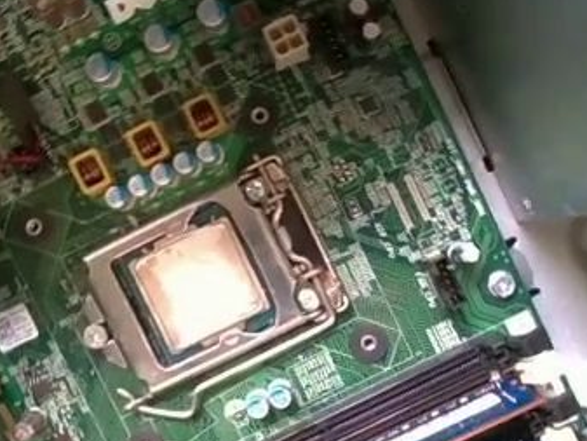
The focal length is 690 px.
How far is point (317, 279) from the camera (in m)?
0.20
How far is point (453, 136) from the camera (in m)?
0.20
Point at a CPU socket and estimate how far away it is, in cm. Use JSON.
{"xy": [208, 291], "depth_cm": 20.1}
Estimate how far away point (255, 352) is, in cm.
20.4
